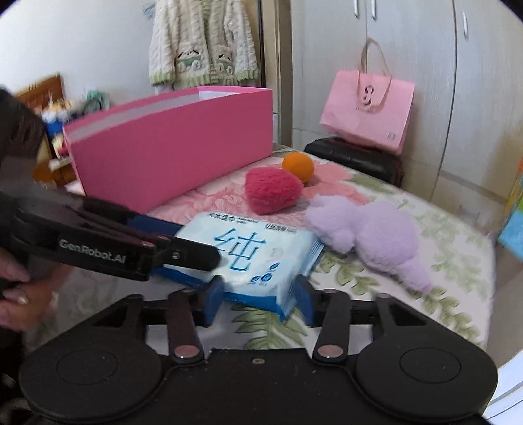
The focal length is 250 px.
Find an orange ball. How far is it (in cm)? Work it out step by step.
Location: (296, 162)
Edge pixels: (286, 155), (313, 174)
Apparent size = √((313 − 286)² + (174 − 155)²) = 33 px
Physical size ≈ 4.2 cm
Distance from the camera = focal length × physical size / apparent size = 250 × 4.2 / 33 = 31.8 cm
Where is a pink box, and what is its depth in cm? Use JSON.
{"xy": [139, 154], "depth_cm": 22.4}
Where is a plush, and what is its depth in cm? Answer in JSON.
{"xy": [382, 233], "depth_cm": 17.1}
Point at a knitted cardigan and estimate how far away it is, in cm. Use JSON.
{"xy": [180, 55], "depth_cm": 88.6}
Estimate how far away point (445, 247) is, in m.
0.203
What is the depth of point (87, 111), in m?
1.099
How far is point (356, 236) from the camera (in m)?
0.178
